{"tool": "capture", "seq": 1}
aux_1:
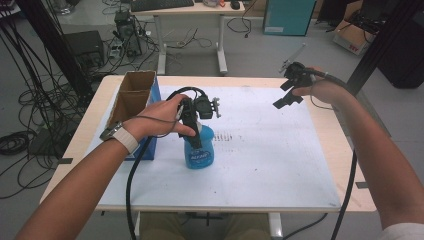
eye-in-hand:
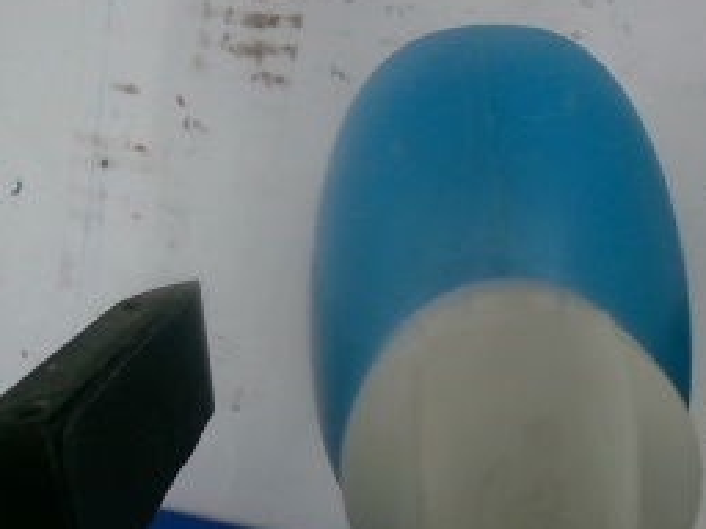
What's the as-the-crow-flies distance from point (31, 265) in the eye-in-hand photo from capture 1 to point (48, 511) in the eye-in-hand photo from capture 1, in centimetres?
About 23.0 centimetres
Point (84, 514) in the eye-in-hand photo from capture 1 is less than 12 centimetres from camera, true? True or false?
True
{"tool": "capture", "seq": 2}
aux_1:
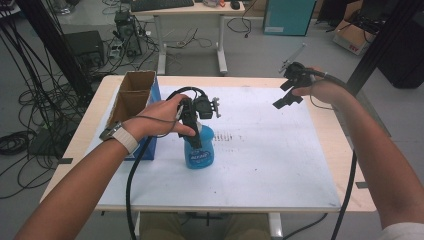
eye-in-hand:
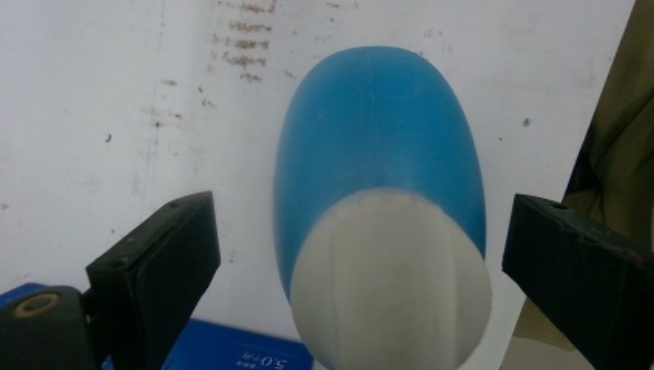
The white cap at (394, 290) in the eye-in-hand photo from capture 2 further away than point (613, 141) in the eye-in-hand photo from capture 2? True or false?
False
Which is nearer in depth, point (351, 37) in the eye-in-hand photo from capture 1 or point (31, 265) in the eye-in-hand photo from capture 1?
Point (351, 37) in the eye-in-hand photo from capture 1
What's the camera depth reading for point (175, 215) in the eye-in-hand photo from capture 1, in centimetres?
About 25.3 centimetres
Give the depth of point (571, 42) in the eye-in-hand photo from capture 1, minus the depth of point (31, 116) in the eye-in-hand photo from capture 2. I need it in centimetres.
-3.7 centimetres
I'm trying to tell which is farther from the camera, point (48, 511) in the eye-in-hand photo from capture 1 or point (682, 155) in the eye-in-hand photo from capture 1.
Point (682, 155) in the eye-in-hand photo from capture 1
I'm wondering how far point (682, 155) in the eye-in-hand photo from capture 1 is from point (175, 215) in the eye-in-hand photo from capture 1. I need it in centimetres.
About 20.2 centimetres
